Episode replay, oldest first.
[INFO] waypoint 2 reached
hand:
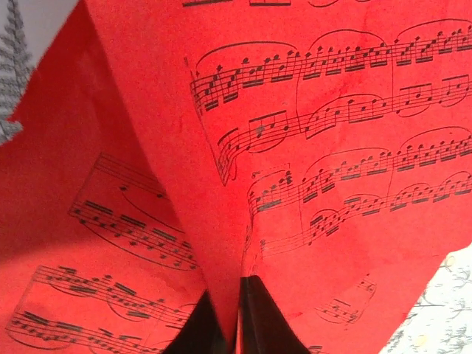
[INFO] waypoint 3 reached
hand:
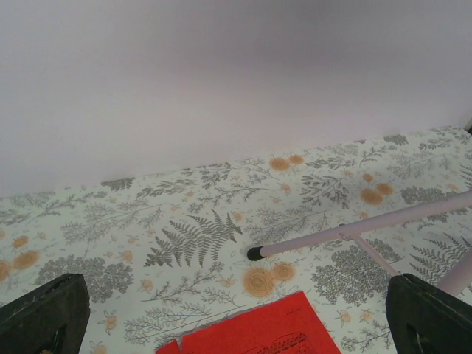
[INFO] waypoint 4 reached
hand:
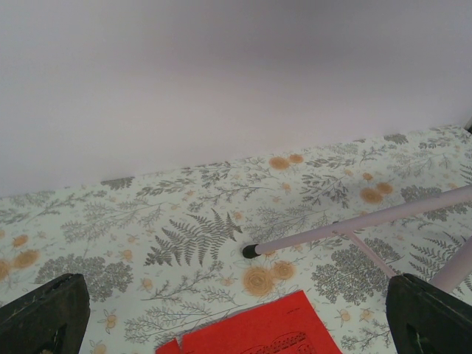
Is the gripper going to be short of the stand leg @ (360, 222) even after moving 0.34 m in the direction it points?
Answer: no
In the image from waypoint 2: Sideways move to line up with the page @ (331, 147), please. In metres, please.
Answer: right 0.039 m
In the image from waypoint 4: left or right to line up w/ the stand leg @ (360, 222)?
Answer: right
